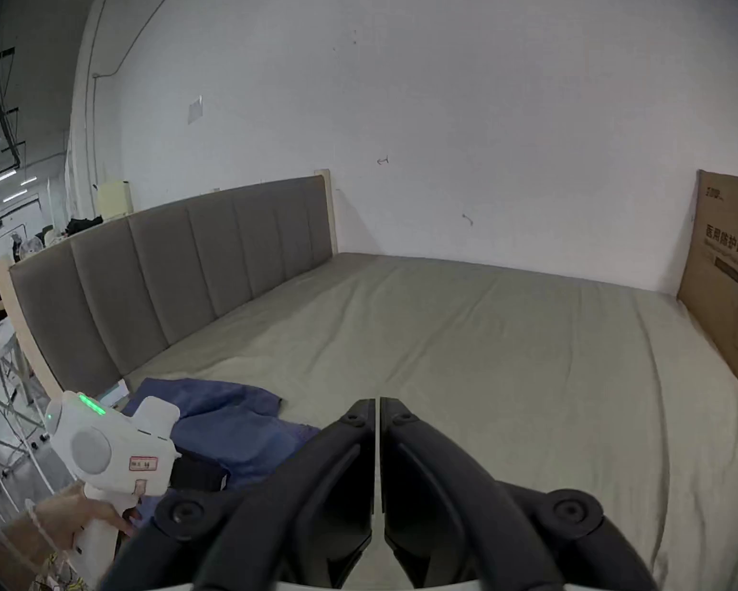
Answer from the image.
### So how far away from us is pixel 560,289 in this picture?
71 centimeters

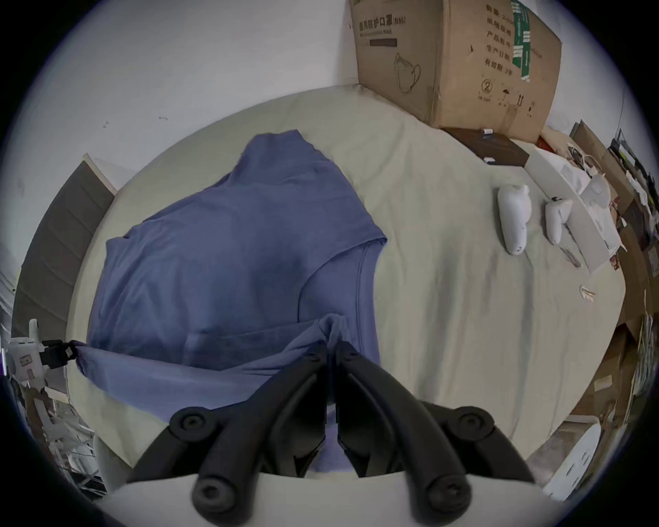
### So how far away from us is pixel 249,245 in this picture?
22 centimeters

